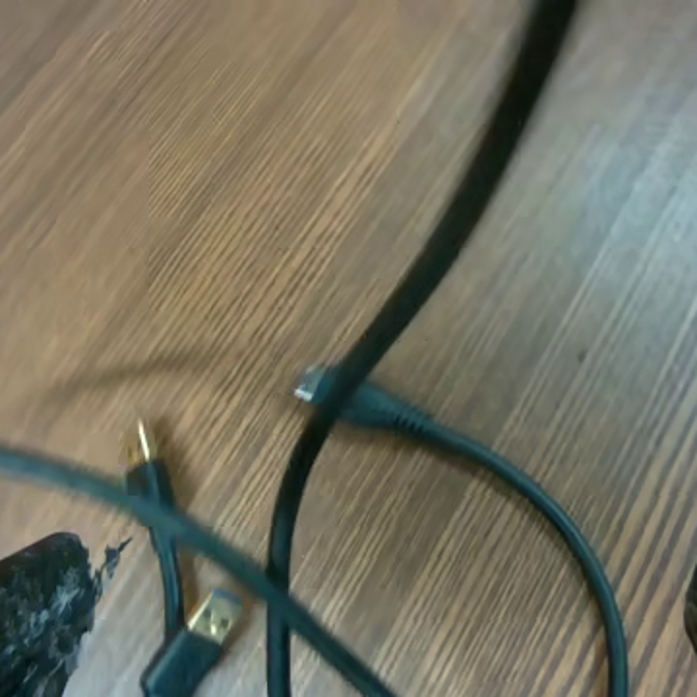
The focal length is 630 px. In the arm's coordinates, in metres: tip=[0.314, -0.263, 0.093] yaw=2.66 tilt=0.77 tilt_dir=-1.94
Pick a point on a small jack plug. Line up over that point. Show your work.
Small jack plug: pixel (142, 454)
Going straight down, the gripper lands at: (427, 561)
Error right in the image ≈ -0.095 m
Error up in the image ≈ 0.033 m
Image right, in the arm's axes = (cos(yaw), sin(yaw)) = (cos(2.66), sin(2.66)) = (-0.886, 0.463)
Image up, in the arm's axes = (-sin(yaw), cos(yaw)) = (-0.463, -0.886)
Move = error right · image right + error up · image up = -0.095 · (-0.886, 0.463) + 0.033 · (-0.463, -0.886) = (0.069, -0.073) m
New position = tip + move = (0.314, -0.263) + (0.069, -0.073) = (0.383, -0.336) m
Length of the move = √(0.069² + (-0.073)²) = 0.100 m
Lined up before the move (within 0.02 m)? 0.100 ≥ 0.02, so no
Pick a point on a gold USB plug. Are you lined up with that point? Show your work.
Gold USB plug: pixel (208, 622)
Going straight down, the gripper lands at: (427, 561)
Error right in the image ≈ -0.067 m
Error up in the image ≈ -0.019 m
Image right, in the arm's axes = (cos(yaw), sin(yaw)) = (cos(2.66), sin(2.66)) = (-0.886, 0.463)
Image up, in the arm's axes = (-sin(yaw), cos(yaw)) = (-0.463, -0.886)
Move = error right · image right + error up · image up = -0.067 · (-0.886, 0.463) + (-0.019) · (-0.463, -0.886) = (0.068, -0.014) m
New position = tip + move = (0.314, -0.263) + (0.068, -0.014) = (0.382, -0.277) m
Length of the move = √(0.068² + (-0.014)²) = 0.069 m
Lined up (within 0.02 m)? 0.069 ≥ 0.02, so no
